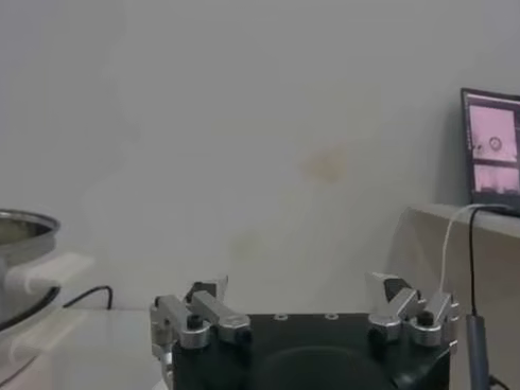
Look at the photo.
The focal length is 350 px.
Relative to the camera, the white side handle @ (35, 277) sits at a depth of 30.8cm.
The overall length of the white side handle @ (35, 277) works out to 9.0cm.
